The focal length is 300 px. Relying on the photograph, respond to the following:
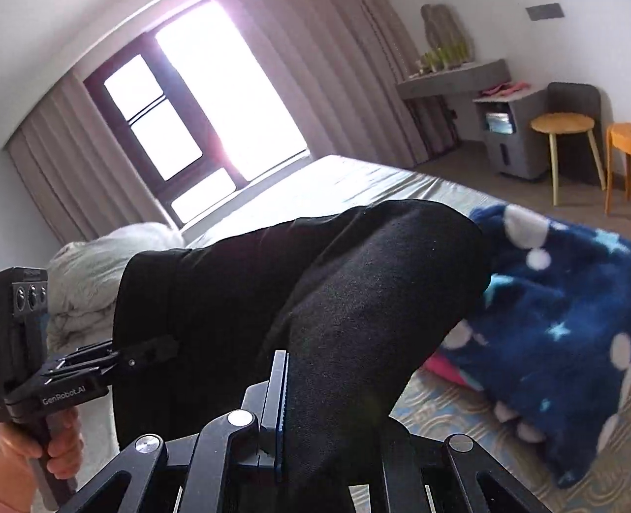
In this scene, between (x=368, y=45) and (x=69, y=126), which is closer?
(x=69, y=126)

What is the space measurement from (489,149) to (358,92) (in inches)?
44.79

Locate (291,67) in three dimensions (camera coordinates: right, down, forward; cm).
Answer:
(-16.7, -145.1, 200.7)

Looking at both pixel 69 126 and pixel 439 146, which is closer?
pixel 69 126

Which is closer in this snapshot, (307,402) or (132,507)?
(132,507)

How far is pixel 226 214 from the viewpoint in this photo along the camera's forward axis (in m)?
2.33

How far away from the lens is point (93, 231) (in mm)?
1976

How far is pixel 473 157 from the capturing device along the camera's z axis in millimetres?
2085

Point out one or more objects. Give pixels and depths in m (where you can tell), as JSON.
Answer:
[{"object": "pants", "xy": [352, 290]}, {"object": "blue spotted blanket", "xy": [563, 324]}, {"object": "grey quilt", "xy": [91, 270], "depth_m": 0.845}]

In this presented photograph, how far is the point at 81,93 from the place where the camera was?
157.9 cm

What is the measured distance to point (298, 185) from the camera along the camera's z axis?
133.8 cm

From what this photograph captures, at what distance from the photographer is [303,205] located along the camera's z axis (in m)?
1.05

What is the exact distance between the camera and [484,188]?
164.1cm

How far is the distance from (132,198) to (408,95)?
2.33m

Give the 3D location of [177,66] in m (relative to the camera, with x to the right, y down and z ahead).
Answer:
(-1.060, -1.526, 1.884)

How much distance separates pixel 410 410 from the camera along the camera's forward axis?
28.3 cm

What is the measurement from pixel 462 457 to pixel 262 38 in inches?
99.03

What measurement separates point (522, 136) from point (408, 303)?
176.0 centimetres
